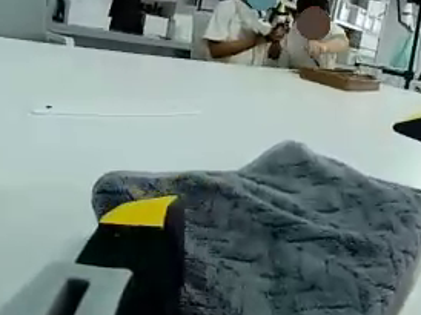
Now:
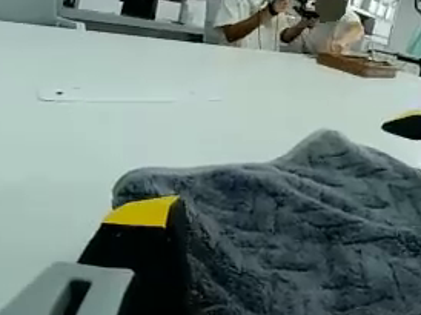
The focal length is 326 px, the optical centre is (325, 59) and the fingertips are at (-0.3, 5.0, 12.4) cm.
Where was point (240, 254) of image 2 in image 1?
[194, 244]
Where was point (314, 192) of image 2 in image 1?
[267, 197]
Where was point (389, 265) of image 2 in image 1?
[325, 261]
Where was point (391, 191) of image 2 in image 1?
[342, 198]
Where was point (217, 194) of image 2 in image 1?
[180, 195]
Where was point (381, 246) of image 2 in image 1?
[321, 245]
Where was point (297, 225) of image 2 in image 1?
[248, 223]
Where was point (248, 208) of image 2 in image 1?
[206, 208]
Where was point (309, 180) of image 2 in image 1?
[265, 186]
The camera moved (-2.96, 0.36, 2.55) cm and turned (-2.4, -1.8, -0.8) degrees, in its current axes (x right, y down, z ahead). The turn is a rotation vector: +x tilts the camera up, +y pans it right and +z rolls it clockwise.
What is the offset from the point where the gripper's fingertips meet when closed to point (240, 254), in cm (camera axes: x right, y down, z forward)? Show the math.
Same point in image 1: (194, 244)
Lens distortion: too large to triangulate
Estimated depth ≈ 13.0 cm
Right of the camera ≈ -4.0 cm
Down from the camera ≈ 9.2 cm
Offset = (right, down, depth) − fingertips = (-4.0, 9.2, 13.0) − (-0.3, 5.0, 12.4) = (-3.7, 4.2, 0.6) cm
Would the fingertips close on that exact spot? no
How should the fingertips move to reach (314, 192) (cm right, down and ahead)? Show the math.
Same point in image 1: (267, 197)
Lens distortion: too large to triangulate
Estimated depth ≈ 20.4 cm
Right of the camera ≈ -0.7 cm
Down from the camera ≈ 8.9 cm
Offset = (right, down, depth) − fingertips = (-0.7, 8.9, 20.4) − (-0.3, 5.0, 12.4) = (-0.4, 3.9, 8.0) cm
Would the fingertips close on that exact spot? no
